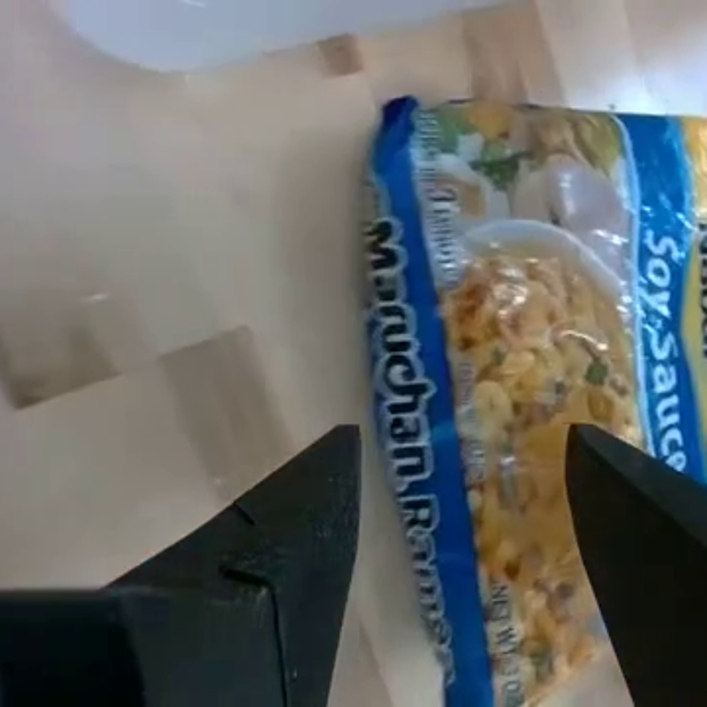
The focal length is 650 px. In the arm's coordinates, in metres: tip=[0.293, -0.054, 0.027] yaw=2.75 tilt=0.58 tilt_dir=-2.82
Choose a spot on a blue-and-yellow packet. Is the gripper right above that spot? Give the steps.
Blue-and-yellow packet: pixel (550, 374)
Spot straight below the gripper: (437, 449)
Error right in the picture ~ 0.023 m
Error up in the picture ~ 0.014 m
Picture right, in the arm's axes = (cos(yaw), sin(yaw)) = (cos(2.75), sin(2.75)) = (-0.924, 0.382)
Picture up, in the arm's axes = (-sin(yaw), cos(yaw)) = (-0.382, -0.924)
Move = error right * picture right + error up * picture up = 0.023 * (-0.924, 0.382) + 0.014 * (-0.382, -0.924) = (-0.027, -0.004) m
Target = tip + move = (0.293, -0.054) + (-0.027, -0.004) = (0.266, -0.058) m
Distance to move = sqrt((-0.027)**2 + (-0.004)**2) = 0.027 m
Lined up (within 0.02 m)? 0.027 >= 0.02, so no
